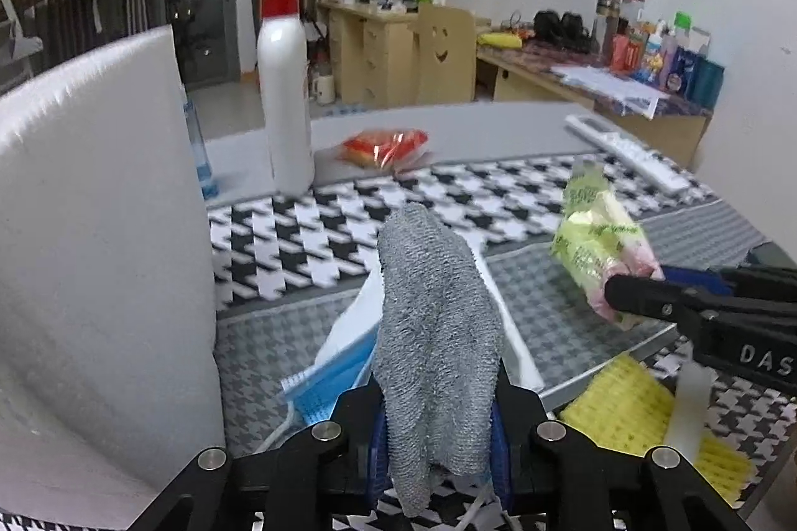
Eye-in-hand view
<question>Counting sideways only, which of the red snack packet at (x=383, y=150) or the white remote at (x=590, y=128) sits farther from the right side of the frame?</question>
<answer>the red snack packet</answer>
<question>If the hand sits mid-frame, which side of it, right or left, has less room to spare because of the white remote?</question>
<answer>right</answer>
